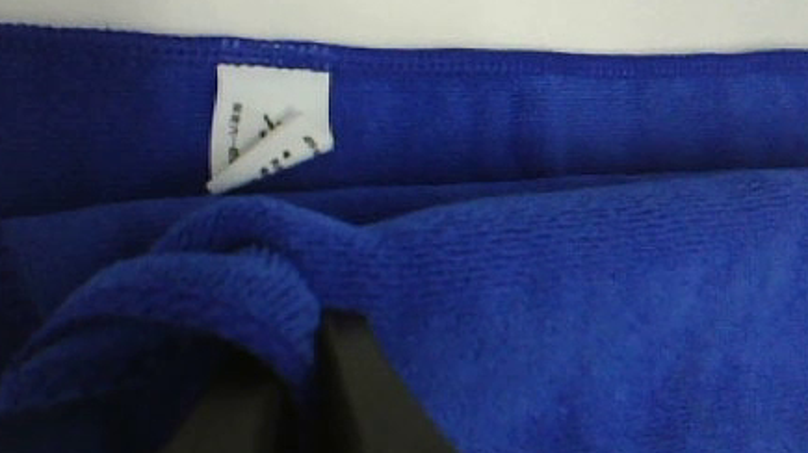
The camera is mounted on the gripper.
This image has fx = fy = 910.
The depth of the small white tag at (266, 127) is 18.7 centimetres.
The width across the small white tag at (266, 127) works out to 2.5 centimetres.
